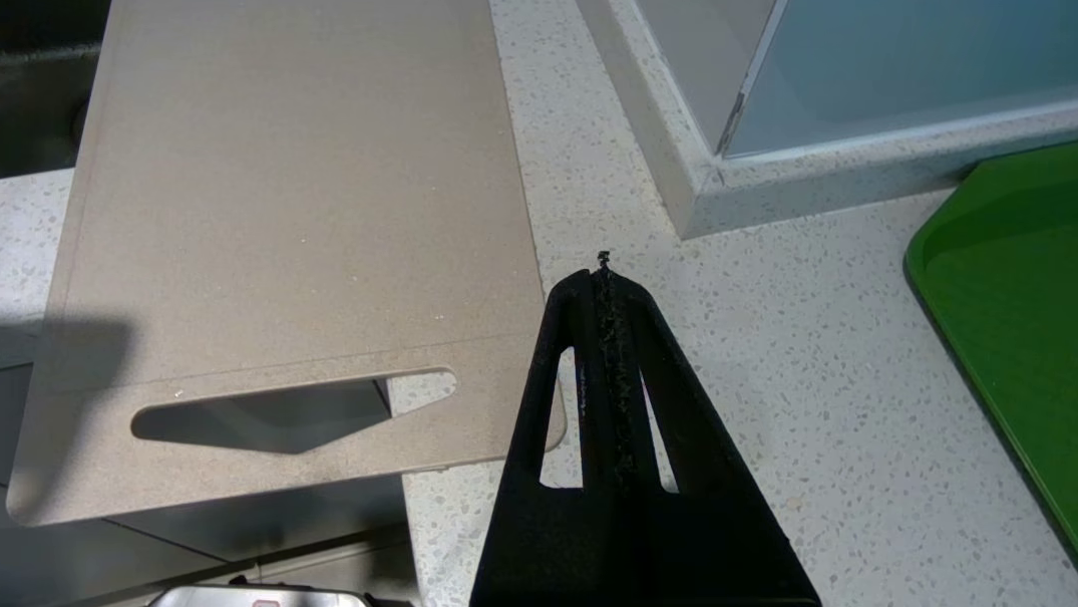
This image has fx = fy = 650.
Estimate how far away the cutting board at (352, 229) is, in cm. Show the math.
True span ≈ 25.1 cm
Edge pixels: (58, 249), (528, 218)
Span in the image = √((528 - 58)² + (249 - 218)²) = 471 px
Distance = focal length × true span / span in the image = 650 × 25.1 / 471 = 34.6 cm
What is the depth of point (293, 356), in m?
0.313
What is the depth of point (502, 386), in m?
0.307
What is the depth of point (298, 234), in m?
0.347
